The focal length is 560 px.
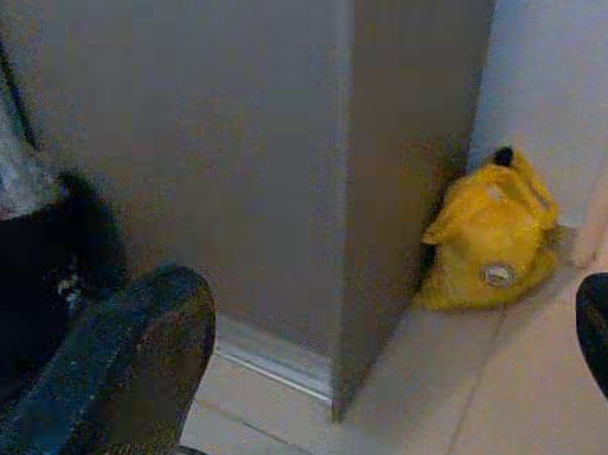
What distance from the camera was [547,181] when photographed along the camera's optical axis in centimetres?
108.2

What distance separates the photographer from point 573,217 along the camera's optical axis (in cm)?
109.4

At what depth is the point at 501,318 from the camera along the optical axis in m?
1.032

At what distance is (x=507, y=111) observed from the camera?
1050 mm

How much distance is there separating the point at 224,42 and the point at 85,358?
0.639 metres

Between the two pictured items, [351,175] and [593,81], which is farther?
[593,81]

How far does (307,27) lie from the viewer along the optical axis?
591 mm

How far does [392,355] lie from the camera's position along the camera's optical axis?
975mm

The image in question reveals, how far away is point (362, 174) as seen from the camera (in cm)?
67.0

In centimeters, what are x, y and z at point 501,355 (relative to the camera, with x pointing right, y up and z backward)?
(34.9, -22.7, -96.3)

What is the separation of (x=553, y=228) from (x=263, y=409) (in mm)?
655

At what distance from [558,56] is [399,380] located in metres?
0.627

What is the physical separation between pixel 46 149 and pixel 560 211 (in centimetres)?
95.9

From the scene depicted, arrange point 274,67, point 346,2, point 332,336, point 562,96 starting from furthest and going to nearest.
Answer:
point 562,96, point 332,336, point 274,67, point 346,2

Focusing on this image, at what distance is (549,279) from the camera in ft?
3.645

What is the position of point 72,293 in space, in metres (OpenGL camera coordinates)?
(-0.367, -0.106, -0.931)

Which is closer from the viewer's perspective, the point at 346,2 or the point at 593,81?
the point at 346,2

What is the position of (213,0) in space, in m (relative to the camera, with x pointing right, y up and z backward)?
(-0.100, 0.251, -0.638)

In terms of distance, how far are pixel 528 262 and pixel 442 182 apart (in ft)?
0.694

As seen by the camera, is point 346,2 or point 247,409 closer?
point 346,2

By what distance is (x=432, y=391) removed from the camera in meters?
0.917

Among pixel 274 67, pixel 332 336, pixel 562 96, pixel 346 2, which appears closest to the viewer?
pixel 346 2

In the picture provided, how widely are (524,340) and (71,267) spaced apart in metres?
0.779
